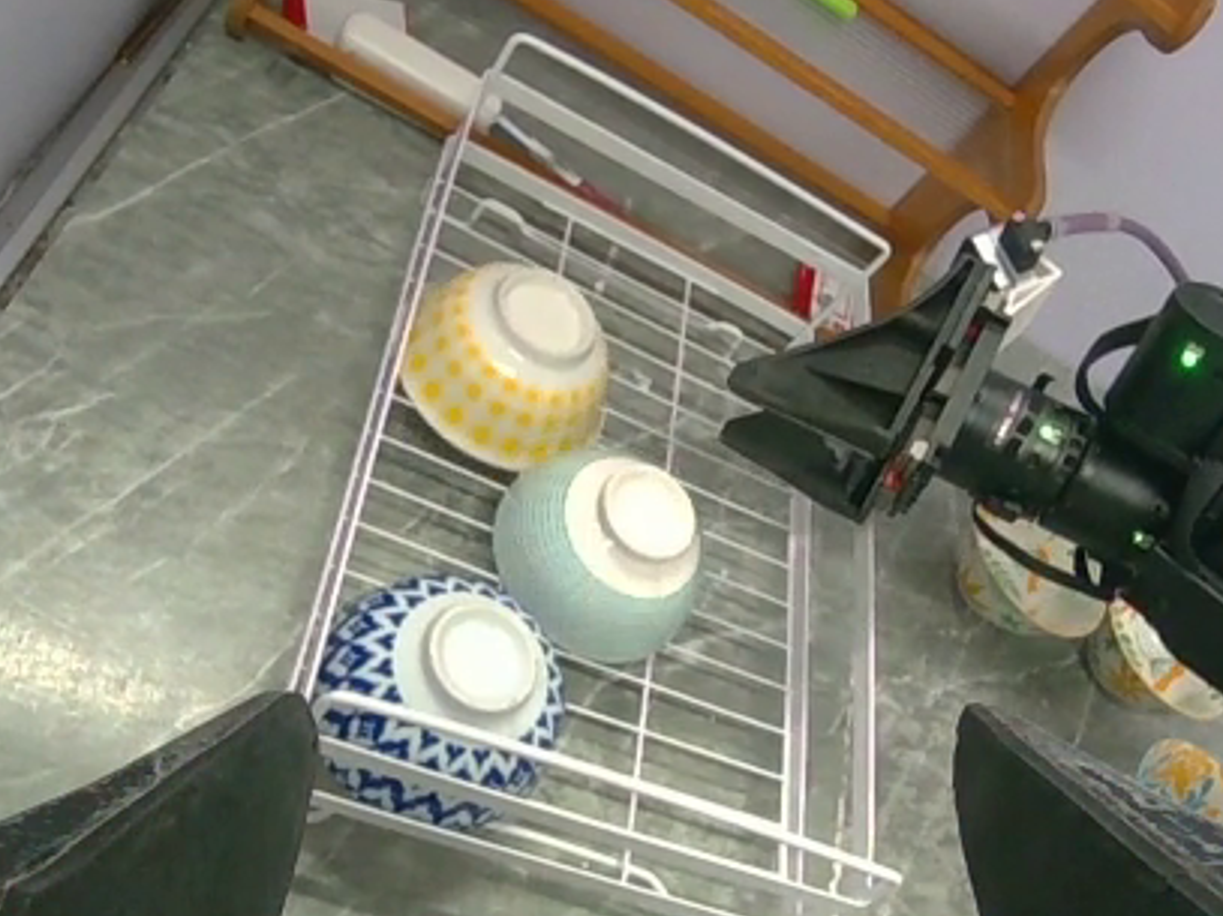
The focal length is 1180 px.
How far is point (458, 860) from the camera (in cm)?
54.9
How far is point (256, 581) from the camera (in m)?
0.558
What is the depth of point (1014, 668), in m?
0.809
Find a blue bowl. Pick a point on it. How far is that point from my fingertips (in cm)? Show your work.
Where the fingertips would meet: pixel (649, 727), depth ≈ 14.9 cm
Blue bowl: pixel (599, 554), depth ≈ 55.8 cm
Ahead = object depth − fingertip depth = 55.8 − 14.9 = 40.9 cm
Right of the fingertips ≈ -2.0 cm
Down from the fingertips ≈ -3.0 cm
Distance = √(ahead² + right² + down²) = √(40.9² + (-2.0)² + (-3.0)²) = 41.1 cm
